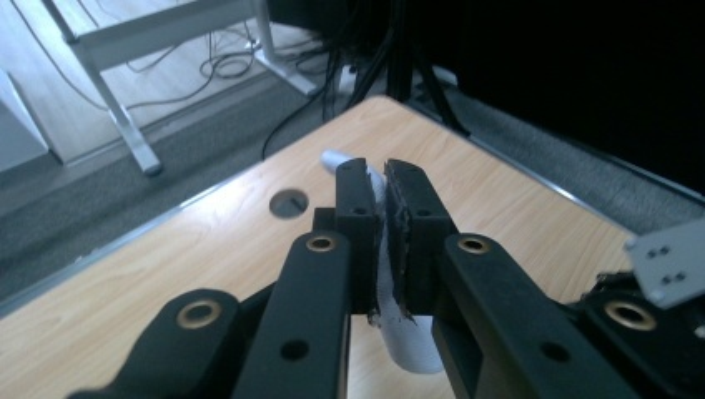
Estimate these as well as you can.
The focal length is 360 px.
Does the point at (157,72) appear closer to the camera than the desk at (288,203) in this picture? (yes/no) no
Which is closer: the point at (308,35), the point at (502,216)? point at (502,216)
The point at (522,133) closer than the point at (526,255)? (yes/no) no
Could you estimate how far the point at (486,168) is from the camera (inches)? 19.0
